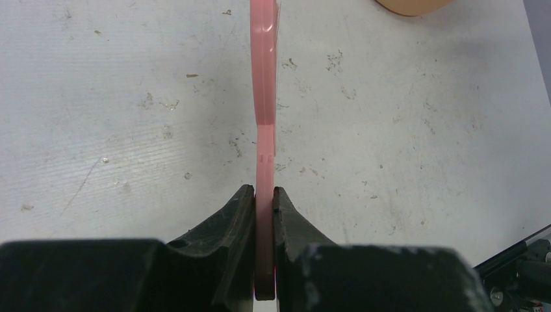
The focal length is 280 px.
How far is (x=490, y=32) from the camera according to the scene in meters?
0.53

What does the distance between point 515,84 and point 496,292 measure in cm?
38.7

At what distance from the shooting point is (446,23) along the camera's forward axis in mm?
481

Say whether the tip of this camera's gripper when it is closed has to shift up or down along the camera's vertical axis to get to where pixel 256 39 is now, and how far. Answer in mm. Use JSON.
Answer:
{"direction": "up", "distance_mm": 65}

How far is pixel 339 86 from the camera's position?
0.38m

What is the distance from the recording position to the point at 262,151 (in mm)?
133

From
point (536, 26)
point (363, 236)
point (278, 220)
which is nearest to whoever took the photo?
point (278, 220)

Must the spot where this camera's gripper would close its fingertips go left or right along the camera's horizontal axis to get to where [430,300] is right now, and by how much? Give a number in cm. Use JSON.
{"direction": "right", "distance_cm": 2.2}

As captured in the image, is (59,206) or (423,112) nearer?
(59,206)

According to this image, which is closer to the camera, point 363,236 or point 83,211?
point 83,211

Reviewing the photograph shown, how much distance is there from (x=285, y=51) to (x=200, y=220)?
229mm

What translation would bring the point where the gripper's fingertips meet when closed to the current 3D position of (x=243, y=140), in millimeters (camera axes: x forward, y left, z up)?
(172, 29, 38)

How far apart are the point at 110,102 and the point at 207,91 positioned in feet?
0.32

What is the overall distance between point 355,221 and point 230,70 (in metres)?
0.24

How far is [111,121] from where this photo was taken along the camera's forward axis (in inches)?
10.74

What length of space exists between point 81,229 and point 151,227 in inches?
2.34

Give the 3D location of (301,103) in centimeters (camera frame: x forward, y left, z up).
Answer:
(35.5, -3.5, 7.0)

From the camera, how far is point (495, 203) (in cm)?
47.7

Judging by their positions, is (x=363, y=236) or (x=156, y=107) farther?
(x=363, y=236)

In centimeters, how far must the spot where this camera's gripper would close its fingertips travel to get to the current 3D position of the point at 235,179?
16.8

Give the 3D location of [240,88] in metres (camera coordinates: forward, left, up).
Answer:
(0.327, 0.039, 0.083)

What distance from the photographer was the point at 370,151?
0.39m

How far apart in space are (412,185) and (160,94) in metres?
0.36

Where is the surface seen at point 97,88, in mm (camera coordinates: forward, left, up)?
(272, 172, 70)

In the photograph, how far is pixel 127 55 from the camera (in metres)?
0.28

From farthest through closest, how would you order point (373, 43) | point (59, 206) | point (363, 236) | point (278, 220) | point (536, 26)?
point (536, 26)
point (373, 43)
point (363, 236)
point (59, 206)
point (278, 220)

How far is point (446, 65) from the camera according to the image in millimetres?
469
